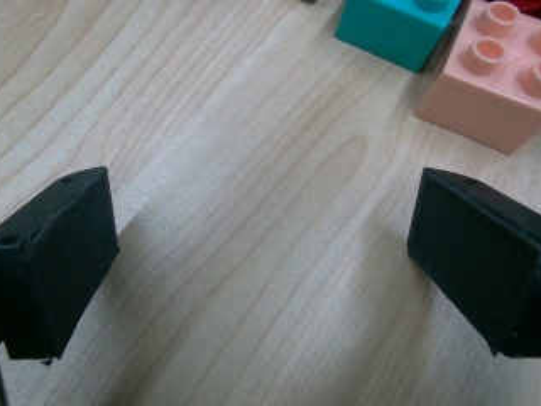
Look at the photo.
Let me know the depth of point x=313, y=329.
3.7 inches

how far away is point x=191, y=56 from the camera in this shot
5.0 inches

Which is more close to camera, point x=435, y=134 or point x=171, y=281?
point x=171, y=281

How much distance separates the camera from the pink block seen at x=502, y=83?
4.2 inches

Need depth of point x=288, y=378 from the camera.
3.5 inches

depth of point x=215, y=154
4.4 inches

